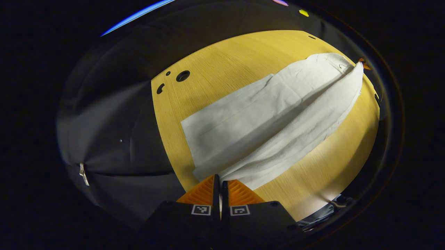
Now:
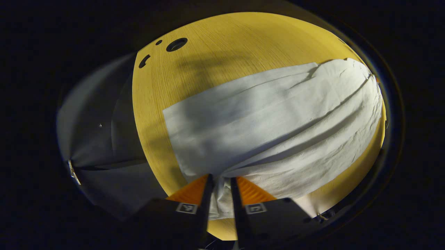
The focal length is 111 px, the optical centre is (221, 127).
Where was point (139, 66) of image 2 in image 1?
[157, 92]
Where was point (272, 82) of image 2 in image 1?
[243, 93]
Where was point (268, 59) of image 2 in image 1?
[240, 80]
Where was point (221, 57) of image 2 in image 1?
[213, 84]
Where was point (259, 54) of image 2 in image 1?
[235, 78]
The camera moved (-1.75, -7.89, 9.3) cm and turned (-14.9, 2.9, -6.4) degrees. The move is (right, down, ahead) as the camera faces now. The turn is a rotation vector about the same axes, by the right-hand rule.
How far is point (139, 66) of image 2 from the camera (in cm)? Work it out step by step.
In image 1: (157, 92)
Lens distortion: too large to triangulate
Depth by eye ≈ 19.3 cm
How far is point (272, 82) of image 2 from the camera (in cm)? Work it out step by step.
In image 1: (243, 93)
Lens distortion: too large to triangulate
Depth by eye ≈ 12.9 cm
